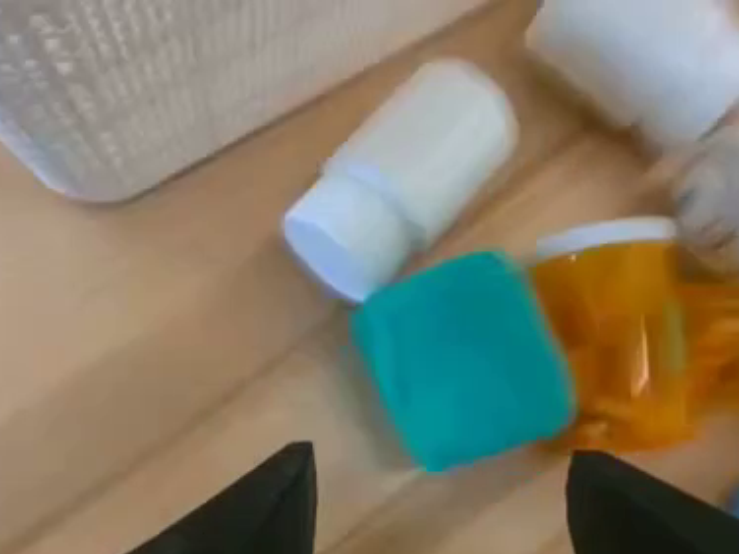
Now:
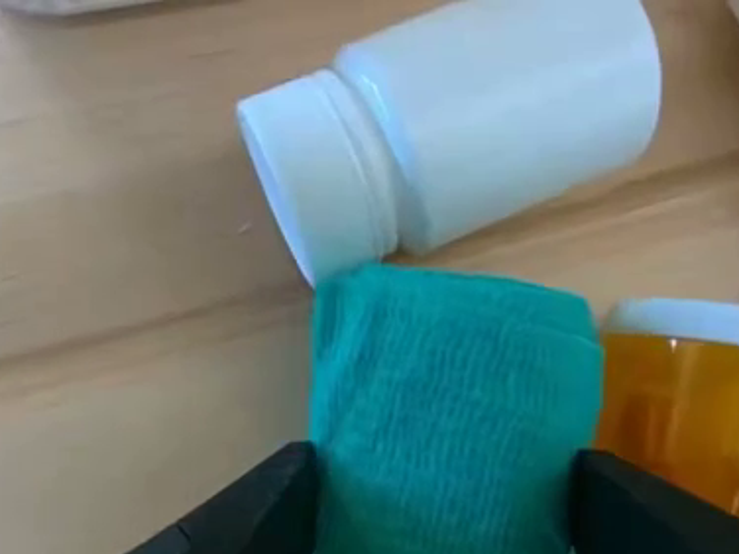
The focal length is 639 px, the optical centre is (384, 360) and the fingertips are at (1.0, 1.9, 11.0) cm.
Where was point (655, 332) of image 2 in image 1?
[560, 254]
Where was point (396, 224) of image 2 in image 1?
[407, 243]
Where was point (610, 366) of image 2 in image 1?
[540, 284]
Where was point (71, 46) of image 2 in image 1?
[135, 215]
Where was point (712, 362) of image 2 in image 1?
[600, 257]
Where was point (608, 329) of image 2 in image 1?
[534, 262]
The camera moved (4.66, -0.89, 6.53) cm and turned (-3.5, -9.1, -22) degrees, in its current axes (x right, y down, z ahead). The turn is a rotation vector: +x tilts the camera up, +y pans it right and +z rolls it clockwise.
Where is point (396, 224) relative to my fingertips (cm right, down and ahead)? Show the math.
In image 1: (407, 243)
Lens distortion: small
Corrected for the turn = (407, 243) rotated by (3.5, 9.1, 22) degrees = (560, 237)
Shift in x = 560 - 396 = 164 px
Pixels from centre = 560 - 384 = 176 px
Depth = (focal length · move right - pixels from centre · move ahead) / shift = (639 · 4.66 - 176 · 6.53) / 164 = (2977.74 - 1149.28) / 164 = 1828.46 / 164 = 11.1 cm
Right of the camera = (x - centre x) · depth / focal length = (396 - 384) · 11.1 / 639 = 0.2 cm
Down from the camera = (y - centre y) · depth / focal length = (224 - 360) · 11.1 / 639 = -2.4 cm
From the fingertips = (right, down, depth) - fingertips = (0.2, -2.4, 11.1) - (1.0, 1.9, 11.0) = (-0.8, -4.3, 0.1) cm
Between the fingers? no
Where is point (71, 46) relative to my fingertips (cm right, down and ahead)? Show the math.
In image 1: (135, 215)
Lens distortion: small
Corrected for the turn = (135, 215) rotated by (3.5, 9.1, 22) degrees = (317, 118)
Shift in x = 317 - 71 = 246 px
Pixels from centre = 317 - 384 = -67 px
Depth = (focal length · move right - pixels from centre · move ahead) / shift = (639 · 4.66 - (-67) · 6.53) / 246 = (2977.74 - (-437.51)) / 246 = 3415.25 / 246 = 13.9 cm
Right of the camera = (x - centre x) · depth / focal length = (71 - 384) · 13.9 / 639 = -6.8 cm
Down from the camera = (y - centre y) · depth / focal length = (46 - 360) · 13.9 / 639 = -6.8 cm
From the fingertips = (right, down, depth) - fingertips = (-6.8, -6.8, 13.9) - (1.0, 1.9, 11.0) = (-7.8, -8.7, 2.9) cm
Between the fingers? no
